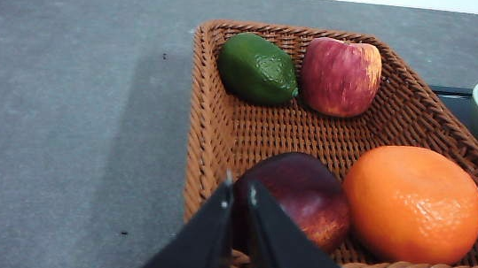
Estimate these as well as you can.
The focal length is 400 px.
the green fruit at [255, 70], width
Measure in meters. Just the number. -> 0.079
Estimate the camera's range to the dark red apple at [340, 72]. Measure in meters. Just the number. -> 0.336
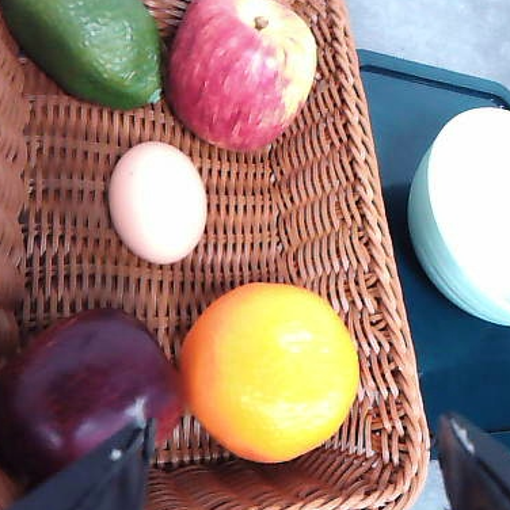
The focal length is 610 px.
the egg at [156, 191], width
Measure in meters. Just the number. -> 0.042
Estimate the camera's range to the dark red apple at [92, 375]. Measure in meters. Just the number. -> 0.213
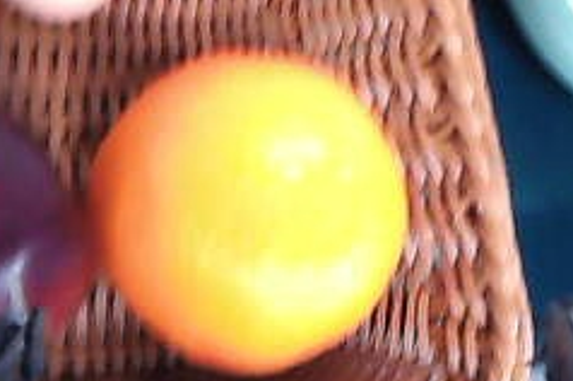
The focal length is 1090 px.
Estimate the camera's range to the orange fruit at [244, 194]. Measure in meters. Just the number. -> 0.243
